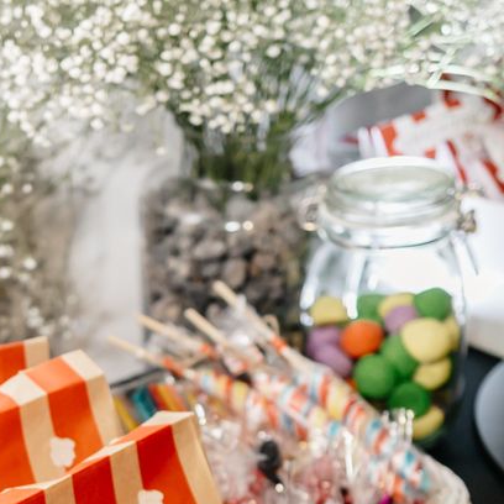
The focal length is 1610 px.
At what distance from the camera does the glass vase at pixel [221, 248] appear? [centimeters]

I'd say 114 cm.

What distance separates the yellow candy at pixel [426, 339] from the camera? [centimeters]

Close to 108 cm.

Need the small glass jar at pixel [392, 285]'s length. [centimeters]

Around 19 cm, longest side.

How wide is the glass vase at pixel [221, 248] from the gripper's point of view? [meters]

My estimate is 0.11 m.

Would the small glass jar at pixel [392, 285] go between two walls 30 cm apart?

yes

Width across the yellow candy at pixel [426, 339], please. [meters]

My estimate is 0.03 m.

